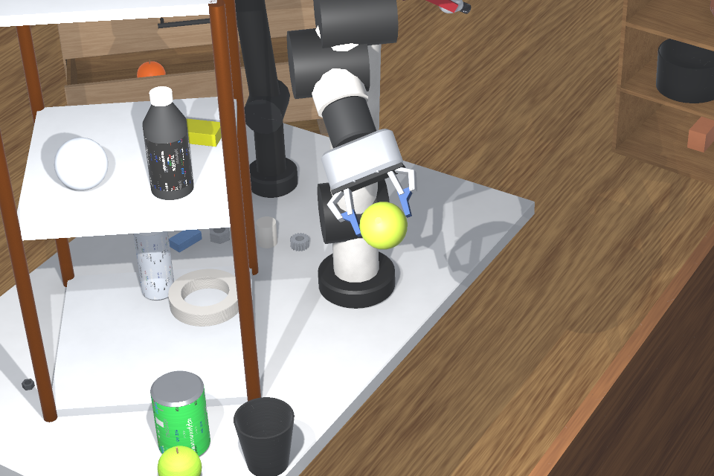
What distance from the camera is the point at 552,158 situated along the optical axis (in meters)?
3.840

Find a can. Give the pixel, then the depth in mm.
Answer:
(154, 264), 2361 mm

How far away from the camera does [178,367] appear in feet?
7.466

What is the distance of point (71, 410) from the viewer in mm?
2211

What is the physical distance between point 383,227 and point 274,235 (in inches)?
22.88

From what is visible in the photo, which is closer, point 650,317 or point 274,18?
point 650,317

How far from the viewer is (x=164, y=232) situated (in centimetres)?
234.3

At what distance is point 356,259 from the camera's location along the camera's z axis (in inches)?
93.25

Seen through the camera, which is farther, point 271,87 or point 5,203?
point 271,87

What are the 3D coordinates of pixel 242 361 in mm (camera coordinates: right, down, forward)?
(-172, 186, 2281)

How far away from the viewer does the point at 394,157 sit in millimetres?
2012

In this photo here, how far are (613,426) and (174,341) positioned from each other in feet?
2.250

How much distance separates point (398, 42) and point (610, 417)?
245.6 cm

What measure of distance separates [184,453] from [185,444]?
4.4cm

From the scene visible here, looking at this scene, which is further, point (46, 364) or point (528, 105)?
point (528, 105)

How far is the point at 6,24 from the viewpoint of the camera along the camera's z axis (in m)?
1.840

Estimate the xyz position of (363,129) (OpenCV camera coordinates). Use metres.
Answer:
(0.008, -0.144, 2.020)

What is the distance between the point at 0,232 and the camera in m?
3.654
